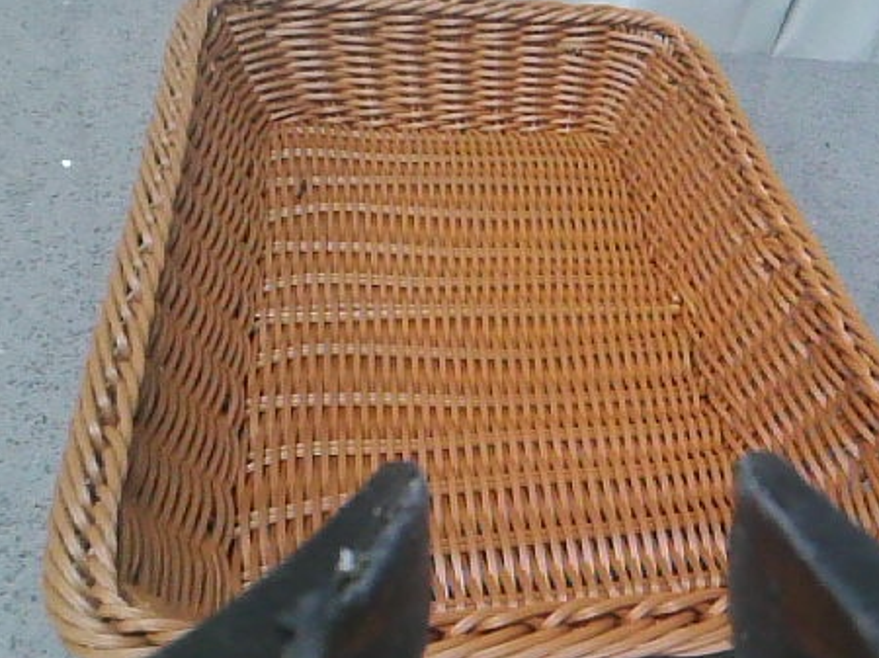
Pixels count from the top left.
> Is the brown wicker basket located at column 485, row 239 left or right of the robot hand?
left
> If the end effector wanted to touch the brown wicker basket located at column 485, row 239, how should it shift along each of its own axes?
Left: 3.6 centimeters, down: 5.1 centimeters and forward: 30.2 centimeters
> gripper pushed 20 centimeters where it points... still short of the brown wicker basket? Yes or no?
Yes
